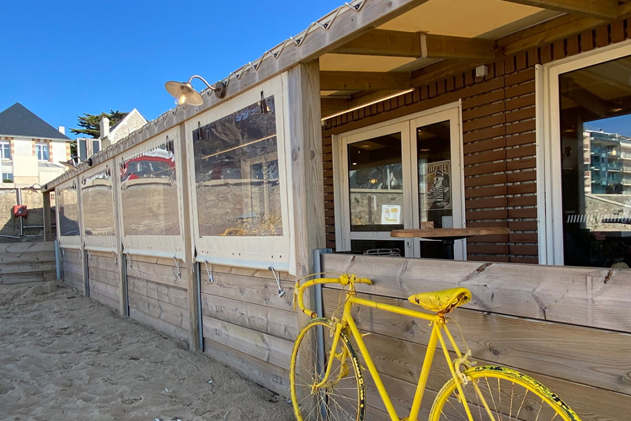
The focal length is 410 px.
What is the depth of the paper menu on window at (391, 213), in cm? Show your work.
Edge pixels: (390, 204), (390, 224)
True span ≈ 22.3 cm
Apparent span = 224 − 204 = 20 px
Distance from the camera = focal length × true span / apparent span = 410 × 22.3 / 20 = 457.1 cm
